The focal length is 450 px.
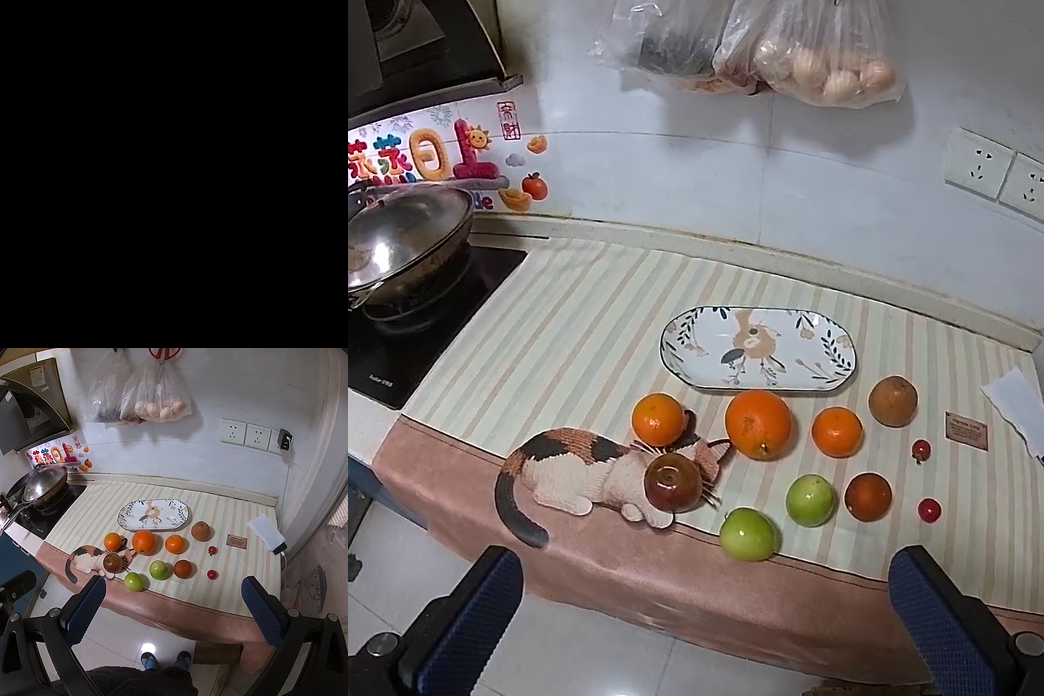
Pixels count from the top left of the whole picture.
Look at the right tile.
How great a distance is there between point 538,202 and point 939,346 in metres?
0.792

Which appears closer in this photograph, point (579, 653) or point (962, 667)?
point (962, 667)

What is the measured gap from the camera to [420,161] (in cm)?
81.9

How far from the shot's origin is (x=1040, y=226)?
526mm

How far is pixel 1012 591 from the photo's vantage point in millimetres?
388

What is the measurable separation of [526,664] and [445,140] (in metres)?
1.305

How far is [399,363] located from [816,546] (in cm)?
70.1

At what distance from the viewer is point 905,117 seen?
516mm

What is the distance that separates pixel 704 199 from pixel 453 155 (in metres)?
0.550

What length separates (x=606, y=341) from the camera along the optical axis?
0.669 metres

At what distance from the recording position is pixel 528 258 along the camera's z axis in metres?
0.831

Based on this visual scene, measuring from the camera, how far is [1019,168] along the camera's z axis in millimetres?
483

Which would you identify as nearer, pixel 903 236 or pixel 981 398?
pixel 981 398

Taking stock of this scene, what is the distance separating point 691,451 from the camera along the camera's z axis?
53.8 centimetres

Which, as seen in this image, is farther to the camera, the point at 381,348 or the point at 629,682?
the point at 629,682

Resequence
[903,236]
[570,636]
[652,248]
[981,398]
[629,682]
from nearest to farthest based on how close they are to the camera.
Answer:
[981,398] → [903,236] → [652,248] → [629,682] → [570,636]

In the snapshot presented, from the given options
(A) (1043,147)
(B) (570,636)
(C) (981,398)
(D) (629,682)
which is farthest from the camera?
(B) (570,636)

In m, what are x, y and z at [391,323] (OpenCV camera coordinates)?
(-0.546, -0.066, 0.676)

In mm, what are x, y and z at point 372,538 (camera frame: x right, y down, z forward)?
(-1135, 605, 1147)

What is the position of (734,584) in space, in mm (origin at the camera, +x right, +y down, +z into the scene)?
(41, 247, 422)

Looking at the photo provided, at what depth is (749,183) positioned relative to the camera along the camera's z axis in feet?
2.243

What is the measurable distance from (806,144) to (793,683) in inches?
48.05

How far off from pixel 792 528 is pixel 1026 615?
33.8cm
